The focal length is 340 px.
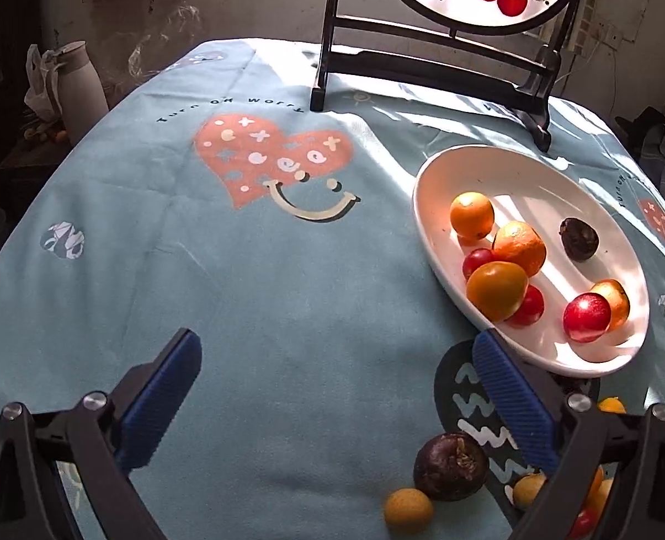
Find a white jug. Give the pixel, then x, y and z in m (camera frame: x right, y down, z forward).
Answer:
(80,86), at (-0.637, -0.434, 0.575)

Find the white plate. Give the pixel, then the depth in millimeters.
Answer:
(425,193), 268 millimeters

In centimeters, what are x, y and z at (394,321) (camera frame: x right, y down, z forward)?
(4.1, 3.5, 22.3)

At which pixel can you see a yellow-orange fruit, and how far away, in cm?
(496, 290), 18.9 cm

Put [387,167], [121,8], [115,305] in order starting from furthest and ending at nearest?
1. [121,8]
2. [387,167]
3. [115,305]

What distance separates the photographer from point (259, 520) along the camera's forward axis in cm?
14.0

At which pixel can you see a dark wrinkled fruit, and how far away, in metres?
(579, 240), 0.262 metres

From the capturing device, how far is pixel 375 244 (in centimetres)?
26.3

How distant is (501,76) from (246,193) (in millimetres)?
1110

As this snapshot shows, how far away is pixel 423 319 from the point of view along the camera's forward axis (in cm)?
22.6

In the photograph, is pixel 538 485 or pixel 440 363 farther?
pixel 440 363

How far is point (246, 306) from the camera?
21.4 centimetres

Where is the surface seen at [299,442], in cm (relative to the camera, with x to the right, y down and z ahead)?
(-1.8, 9.6, 17.1)

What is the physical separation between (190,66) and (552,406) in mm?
576

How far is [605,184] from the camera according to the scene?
1.228 ft

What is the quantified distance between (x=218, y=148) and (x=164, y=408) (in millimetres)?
270

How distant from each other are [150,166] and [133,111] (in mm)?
127

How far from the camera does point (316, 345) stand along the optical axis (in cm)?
20.6

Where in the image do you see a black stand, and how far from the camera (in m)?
(436, 67), 0.408 m

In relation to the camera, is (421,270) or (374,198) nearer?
(421,270)

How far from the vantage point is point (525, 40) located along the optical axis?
80.5 centimetres

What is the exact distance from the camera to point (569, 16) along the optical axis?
0.974 ft
